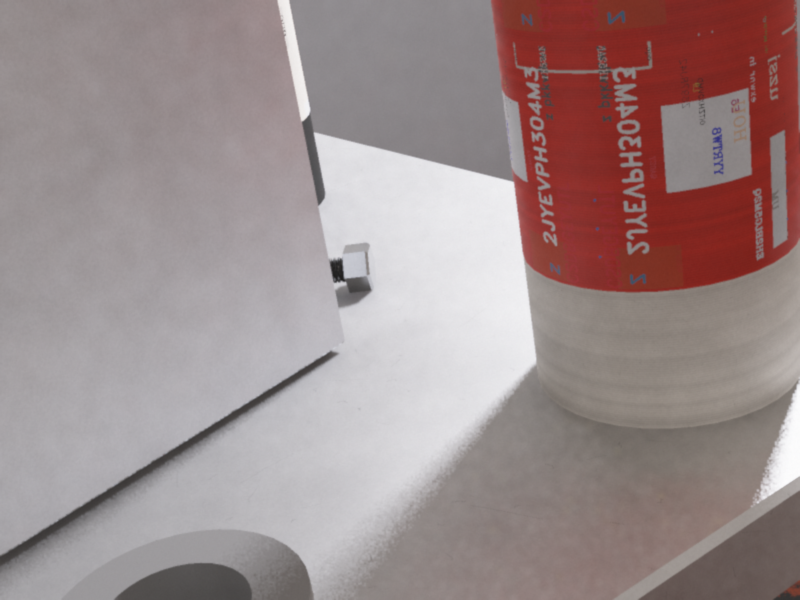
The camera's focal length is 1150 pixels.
[request] Which sits closer to the camera, the spot at pixel x=322, y=45 or the spot at pixel x=430, y=202, in this frame?
[reply] spot at pixel x=430, y=202
[request] Give an estimate of the distance between the spot at pixel x=601, y=256 and the spot at pixel x=54, y=212. I need it in cm. Just the number.
[reply] 13.9
[request] Guess how far the spot at pixel x=54, y=212 is from the lens. I need it in cm. Just the number.
[reply] 29.1
[request] What's the z-distance of the spot at pixel x=601, y=256 from the camera (cm)? Just the number.
[reply] 29.1
[request] How far back from the lens is the spot at pixel x=291, y=488 (cm)? Just the number.
[reply] 30.8
[request] Compare the depth of the spot at pixel x=306, y=254 and the spot at pixel x=567, y=192. Which is farther?
[reply] spot at pixel x=306, y=254
[request] How far is the spot at pixel x=430, y=202 from the spot at pixel x=567, y=192 (cm)? Just the number.
[reply] 21.7
